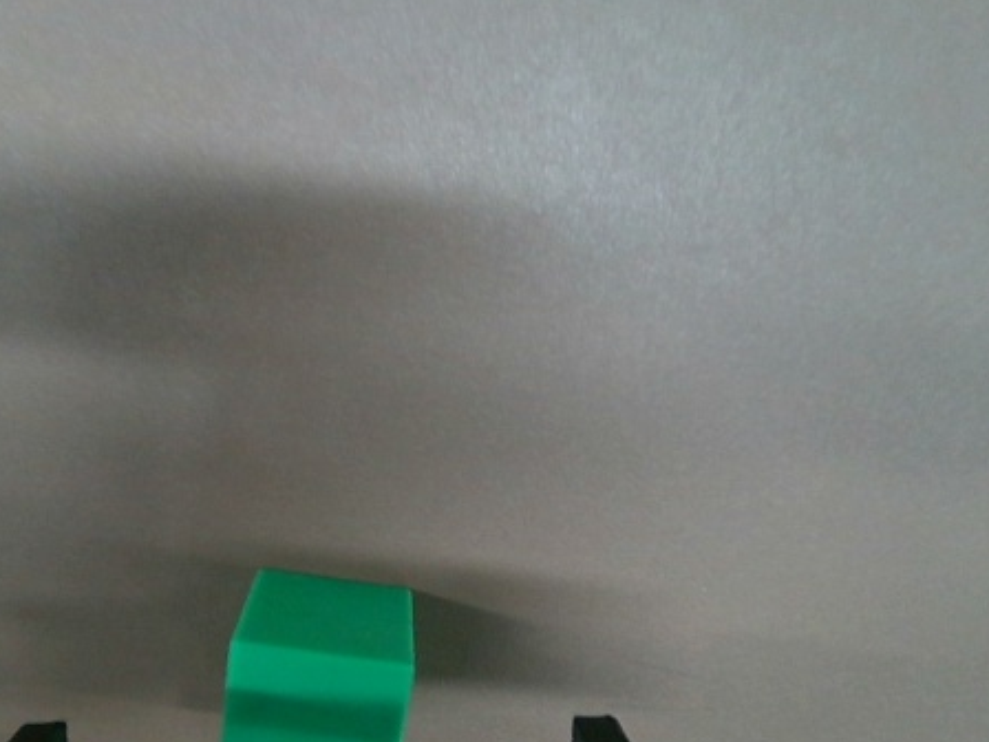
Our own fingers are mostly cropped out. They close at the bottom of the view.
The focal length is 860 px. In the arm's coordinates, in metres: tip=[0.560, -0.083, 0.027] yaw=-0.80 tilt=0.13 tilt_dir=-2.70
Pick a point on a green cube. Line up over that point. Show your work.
Green cube: pixel (321, 645)
Going straight down, the gripper lands at: (322, 732)
Offset right in the image ≈ 0.000 m
Offset up in the image ≈ 0.016 m
Image right, in the arm's axes = (cos(yaw), sin(yaw)) = (cos(-0.80), sin(-0.80)) = (0.697, -0.717)
Image up, in the arm's axes = (-sin(yaw), cos(yaw)) = (0.717, 0.697)
Move = offset right × image right + offset up × image up = 0.000 × (0.697, -0.717) + 0.016 × (0.717, 0.697) = (0.011, 0.011) m
Goal = tip + move = (0.560, -0.083) + (0.011, 0.011) = (0.571, -0.072) m
Length of the move = √(0.011² + 0.011²) = 0.016 m
Lined up already (within 0.02 m)? 0.016 < 0.02, so yes
